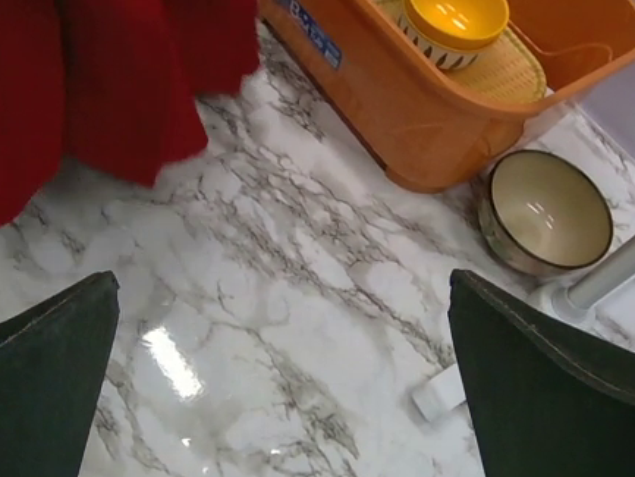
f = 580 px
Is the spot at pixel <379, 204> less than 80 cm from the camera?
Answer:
Yes.
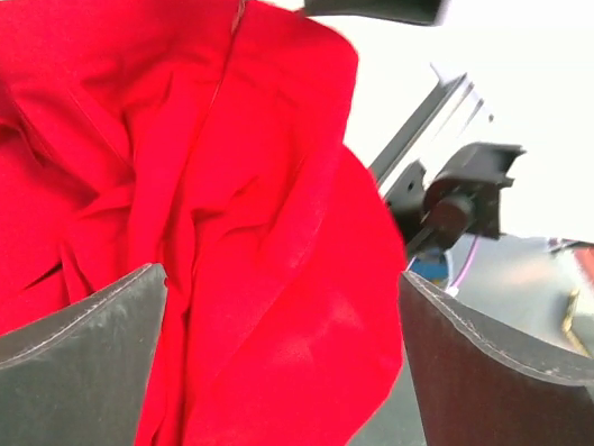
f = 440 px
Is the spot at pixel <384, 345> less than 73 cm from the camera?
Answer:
Yes.
